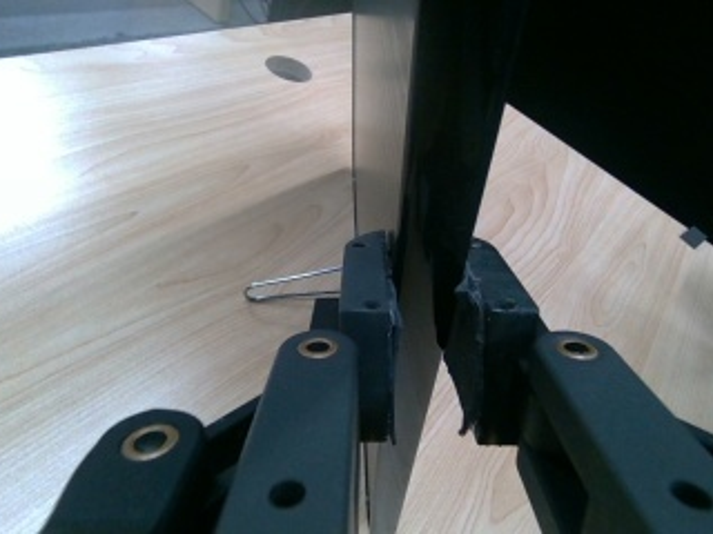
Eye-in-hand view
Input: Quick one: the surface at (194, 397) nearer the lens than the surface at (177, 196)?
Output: Yes
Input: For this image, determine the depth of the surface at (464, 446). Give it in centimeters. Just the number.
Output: 27.8
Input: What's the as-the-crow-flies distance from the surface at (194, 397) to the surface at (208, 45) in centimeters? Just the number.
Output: 37.8
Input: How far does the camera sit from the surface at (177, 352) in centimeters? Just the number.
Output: 26.1
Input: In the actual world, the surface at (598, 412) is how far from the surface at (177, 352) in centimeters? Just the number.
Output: 23.9
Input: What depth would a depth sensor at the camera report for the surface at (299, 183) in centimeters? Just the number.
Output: 38.7
